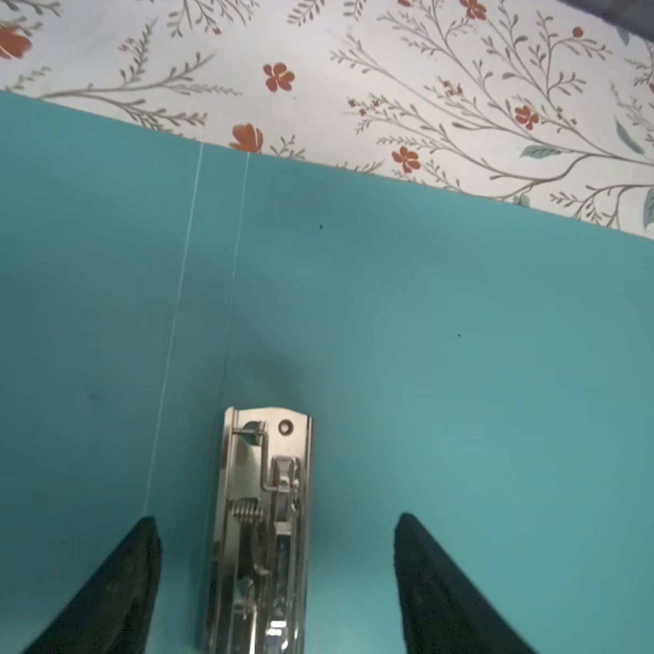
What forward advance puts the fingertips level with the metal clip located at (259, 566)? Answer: 14 millimeters
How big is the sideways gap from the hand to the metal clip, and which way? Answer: left by 5 millimeters
